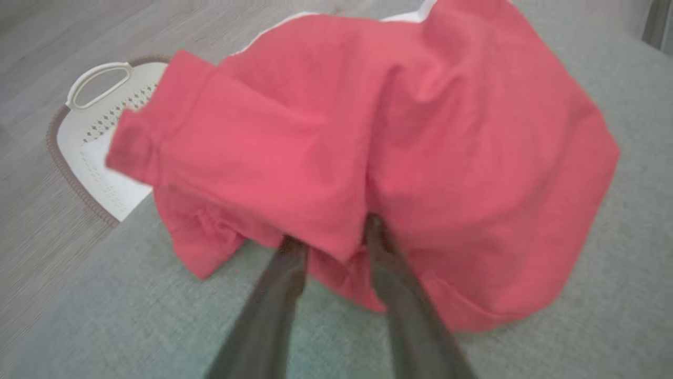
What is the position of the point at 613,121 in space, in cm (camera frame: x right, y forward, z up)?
(16.5, 14.4, 4.7)

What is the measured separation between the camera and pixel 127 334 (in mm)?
110

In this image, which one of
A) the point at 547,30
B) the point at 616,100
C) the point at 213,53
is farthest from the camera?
the point at 213,53

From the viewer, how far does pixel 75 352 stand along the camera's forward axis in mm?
110

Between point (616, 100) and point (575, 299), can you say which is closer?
point (575, 299)

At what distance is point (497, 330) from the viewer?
0.334 feet

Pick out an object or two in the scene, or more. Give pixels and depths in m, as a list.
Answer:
- white laundry basket (89, 132): 0.446 m

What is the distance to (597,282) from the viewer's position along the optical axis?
10.8 centimetres

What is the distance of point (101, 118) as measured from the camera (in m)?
0.449

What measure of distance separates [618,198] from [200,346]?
0.690 feet

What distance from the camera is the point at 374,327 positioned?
10.4 cm

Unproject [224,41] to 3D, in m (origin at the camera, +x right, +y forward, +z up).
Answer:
(-0.302, 0.680, 0.429)

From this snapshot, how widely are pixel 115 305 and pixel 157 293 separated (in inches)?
0.88

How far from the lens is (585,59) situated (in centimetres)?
16.6

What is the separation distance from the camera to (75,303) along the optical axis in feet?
0.394

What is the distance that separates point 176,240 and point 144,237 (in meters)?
0.019

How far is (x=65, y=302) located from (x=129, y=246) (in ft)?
0.138

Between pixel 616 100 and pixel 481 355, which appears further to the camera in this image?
pixel 616 100
